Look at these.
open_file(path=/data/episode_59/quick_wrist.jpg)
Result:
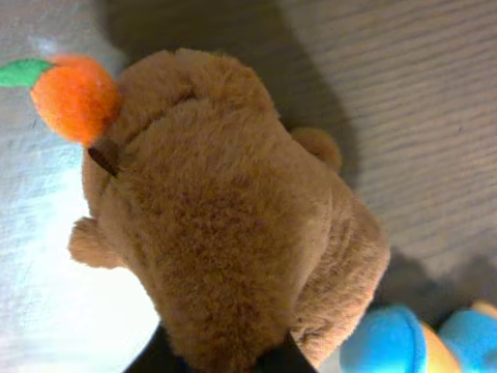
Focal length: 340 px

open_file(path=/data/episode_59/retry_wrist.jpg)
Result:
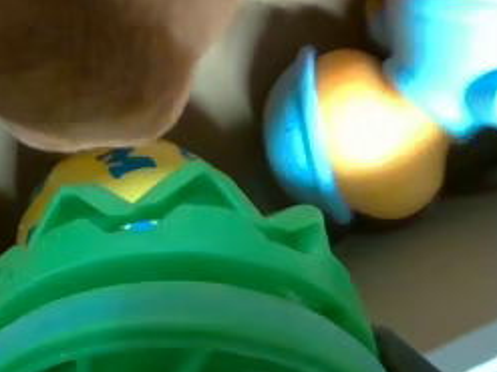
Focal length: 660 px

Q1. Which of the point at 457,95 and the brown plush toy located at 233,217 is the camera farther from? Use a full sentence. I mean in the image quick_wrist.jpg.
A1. Of the point at 457,95 and the brown plush toy located at 233,217, the more remote from the camera is the point at 457,95.

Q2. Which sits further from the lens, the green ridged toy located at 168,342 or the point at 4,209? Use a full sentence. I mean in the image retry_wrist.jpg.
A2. Measured from the camera, the farther of the point at 4,209 and the green ridged toy located at 168,342 is the point at 4,209.

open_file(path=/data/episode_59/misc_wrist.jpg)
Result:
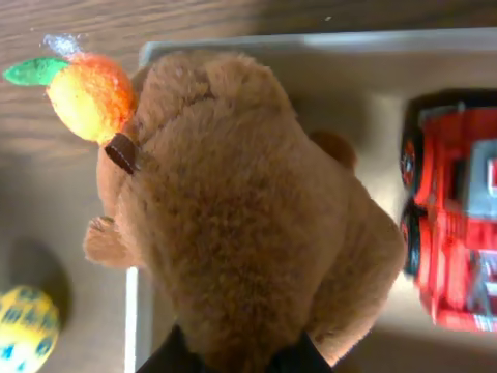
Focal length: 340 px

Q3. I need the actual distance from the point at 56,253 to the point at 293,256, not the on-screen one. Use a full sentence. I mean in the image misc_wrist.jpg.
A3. The point at 56,253 and the point at 293,256 are 9.9 inches apart.

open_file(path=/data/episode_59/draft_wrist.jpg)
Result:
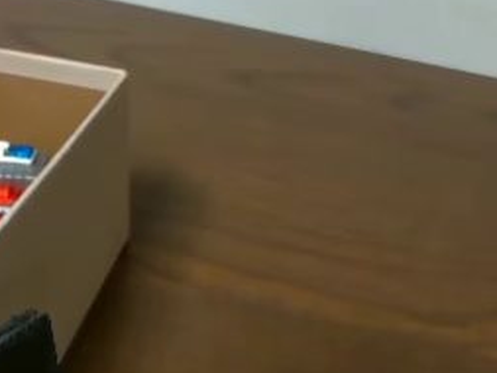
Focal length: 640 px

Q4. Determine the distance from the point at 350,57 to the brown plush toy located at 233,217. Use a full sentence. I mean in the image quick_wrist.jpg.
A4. The distance of the point at 350,57 from the brown plush toy located at 233,217 is about 3.6 inches.

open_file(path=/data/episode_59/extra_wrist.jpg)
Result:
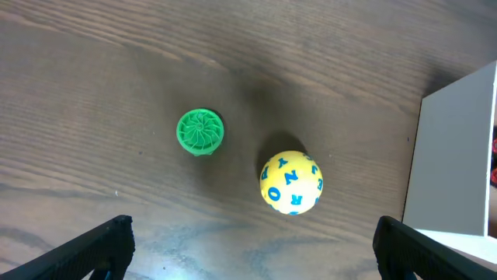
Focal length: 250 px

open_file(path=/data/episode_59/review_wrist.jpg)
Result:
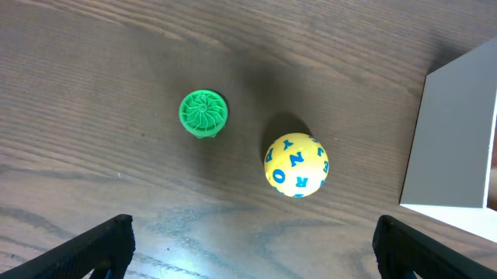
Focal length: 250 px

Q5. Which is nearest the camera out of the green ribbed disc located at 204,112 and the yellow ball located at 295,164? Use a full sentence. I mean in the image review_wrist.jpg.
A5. Looking at the green ribbed disc located at 204,112 and the yellow ball located at 295,164, what sits nearer the lens is the yellow ball.

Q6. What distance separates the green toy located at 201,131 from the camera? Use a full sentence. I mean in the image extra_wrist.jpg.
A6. The range from the camera to the green toy located at 201,131 is 10.9 inches.

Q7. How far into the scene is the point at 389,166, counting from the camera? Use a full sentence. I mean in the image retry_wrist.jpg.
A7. The point at 389,166 lies at roughly 7.6 inches from the camera.

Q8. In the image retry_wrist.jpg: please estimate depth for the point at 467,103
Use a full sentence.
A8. The point at 467,103 lies at roughly 7.3 inches from the camera.

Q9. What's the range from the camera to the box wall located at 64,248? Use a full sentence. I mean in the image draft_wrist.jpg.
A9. The camera sees the box wall located at 64,248 at a depth of 10.4 inches.

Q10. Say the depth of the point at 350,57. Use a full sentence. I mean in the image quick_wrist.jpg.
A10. Along the camera's viewing axis, the point at 350,57 is 5.2 inches out.

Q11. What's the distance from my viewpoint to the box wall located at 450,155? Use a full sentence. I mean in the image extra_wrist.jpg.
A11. Measured from the camera, the box wall located at 450,155 is 10.7 inches away.

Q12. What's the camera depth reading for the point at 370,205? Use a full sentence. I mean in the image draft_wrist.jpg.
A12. The depth of the point at 370,205 is 15.8 inches.

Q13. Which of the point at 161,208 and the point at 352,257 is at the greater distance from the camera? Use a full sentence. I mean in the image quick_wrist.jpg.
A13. Depth comparison of the point at 161,208 and the point at 352,257: the farther is the point at 352,257.

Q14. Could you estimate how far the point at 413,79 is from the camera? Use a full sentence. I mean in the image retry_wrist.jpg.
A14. The image puts the point at 413,79 at a depth of 7.3 inches.

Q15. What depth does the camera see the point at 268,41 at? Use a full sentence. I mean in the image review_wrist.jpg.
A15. Looking through the camera, the point at 268,41 is about 12.9 inches away.

